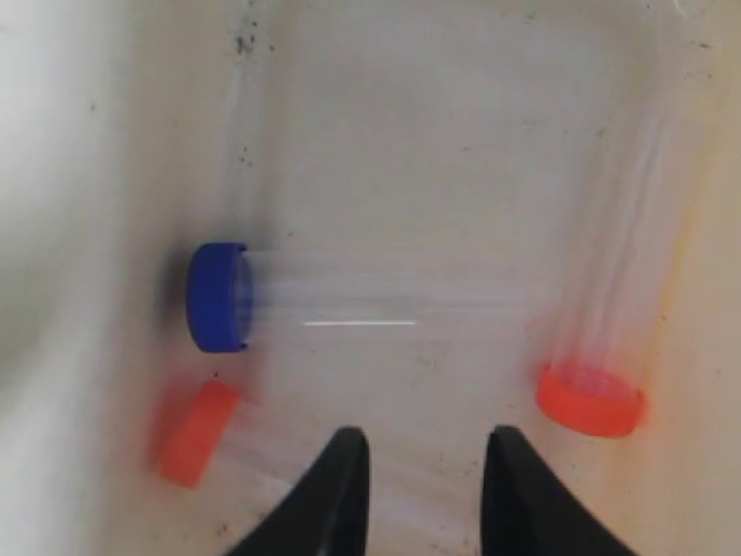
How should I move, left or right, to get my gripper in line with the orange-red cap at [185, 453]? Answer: left
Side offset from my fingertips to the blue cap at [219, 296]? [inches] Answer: left by 2.4 in
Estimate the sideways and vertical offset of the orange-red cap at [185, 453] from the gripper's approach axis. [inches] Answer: left by 3.1 in and down by 2.0 in
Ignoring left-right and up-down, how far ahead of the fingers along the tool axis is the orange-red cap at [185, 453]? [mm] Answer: 85 mm
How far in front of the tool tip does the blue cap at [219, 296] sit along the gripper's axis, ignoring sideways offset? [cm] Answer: 8.4 cm
